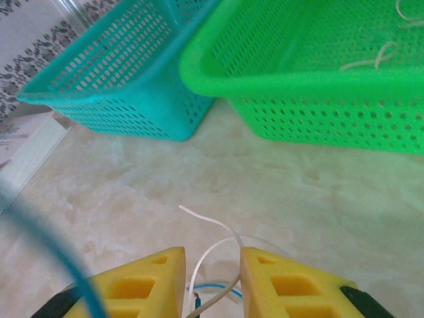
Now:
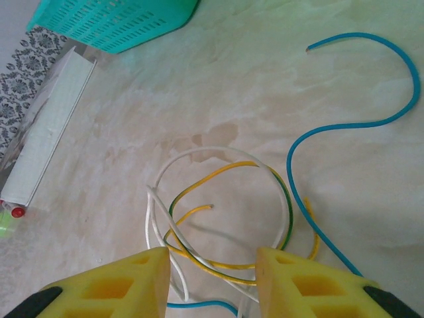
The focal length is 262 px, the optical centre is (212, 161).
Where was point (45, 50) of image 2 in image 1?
[7, 96]
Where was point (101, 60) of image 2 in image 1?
[77, 130]
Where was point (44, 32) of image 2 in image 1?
[13, 79]
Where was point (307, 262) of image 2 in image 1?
on the gripper
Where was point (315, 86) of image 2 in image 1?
[308, 254]
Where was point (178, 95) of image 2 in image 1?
[178, 213]
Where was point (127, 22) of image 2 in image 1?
[132, 125]
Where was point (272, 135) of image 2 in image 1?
hidden
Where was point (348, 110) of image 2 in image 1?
hidden
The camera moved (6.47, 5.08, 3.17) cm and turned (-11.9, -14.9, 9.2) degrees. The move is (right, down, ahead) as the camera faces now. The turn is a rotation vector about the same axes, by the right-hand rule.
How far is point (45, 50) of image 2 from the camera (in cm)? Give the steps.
In image 1: (7, 96)
Lens distortion: small
Without the rotation = (7, 96) rotated by (11.9, 14.9, -9.2) degrees = (81, 76)
Shift in x = 81 - 45 = 36 px
Pixels from centre = 81 - 212 = -131 px
Depth = (focal length · move right - pixels from centre · move ahead) / shift = (262 · 6.47 - (-131) · 3.17) / 36 = (1695.14 - (-415.27)) / 36 = 2110.41 / 36 = 58.6 cm
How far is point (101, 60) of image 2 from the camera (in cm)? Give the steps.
In image 1: (77, 130)
Lens distortion: small
Without the rotation = (77, 130) rotated by (11.9, 14.9, -9.2) degrees = (144, 94)
Shift in x = 144 - 101 = 43 px
Pixels from centre = 144 - 212 = -68 px
Depth = (focal length · move right - pixels from centre · move ahead) / shift = (262 · 6.47 - (-68) · 3.17) / 43 = (1695.14 - (-215.56)) / 43 = 1910.7 / 43 = 44.4 cm
